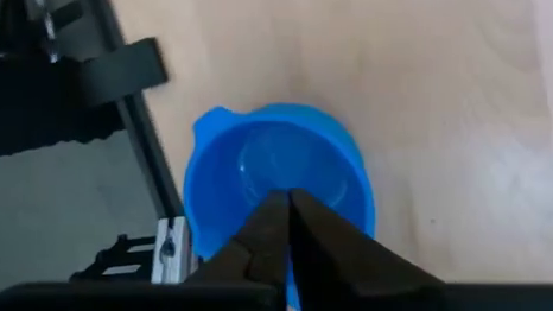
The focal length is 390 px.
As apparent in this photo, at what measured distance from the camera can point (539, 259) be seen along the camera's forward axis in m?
0.188

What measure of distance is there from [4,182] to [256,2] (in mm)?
1464

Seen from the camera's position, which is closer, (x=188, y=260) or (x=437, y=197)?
(x=437, y=197)

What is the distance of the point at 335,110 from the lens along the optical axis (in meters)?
0.188

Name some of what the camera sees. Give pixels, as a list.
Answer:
- blue measuring cup [274,185]

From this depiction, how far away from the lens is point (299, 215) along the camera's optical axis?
87 millimetres

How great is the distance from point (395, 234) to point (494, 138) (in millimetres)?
65

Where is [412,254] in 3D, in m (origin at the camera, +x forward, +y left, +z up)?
(0.203, -0.069, -0.050)

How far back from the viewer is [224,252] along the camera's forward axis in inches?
2.67

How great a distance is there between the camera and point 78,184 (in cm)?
118.2

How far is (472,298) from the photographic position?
3.6 cm

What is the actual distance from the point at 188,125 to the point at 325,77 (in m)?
0.080

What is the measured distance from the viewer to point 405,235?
0.658 feet

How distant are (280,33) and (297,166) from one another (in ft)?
0.221

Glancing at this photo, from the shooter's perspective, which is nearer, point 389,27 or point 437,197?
point 389,27

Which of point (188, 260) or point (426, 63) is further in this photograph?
point (188, 260)

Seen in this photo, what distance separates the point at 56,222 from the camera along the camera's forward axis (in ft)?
4.164

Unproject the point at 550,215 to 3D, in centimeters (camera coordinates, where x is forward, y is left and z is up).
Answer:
(18.1, -12.1, -2.6)
